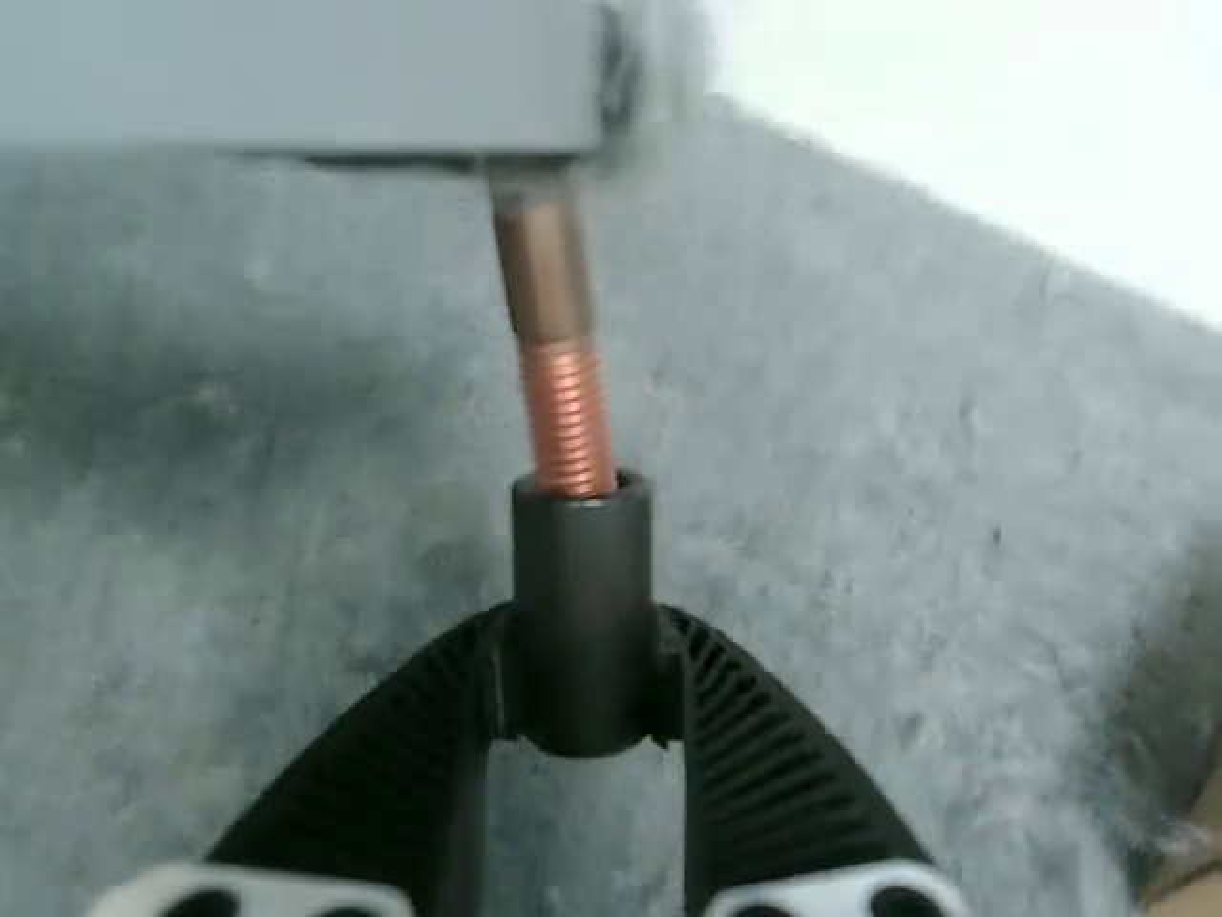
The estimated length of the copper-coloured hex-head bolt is 0.04 m.
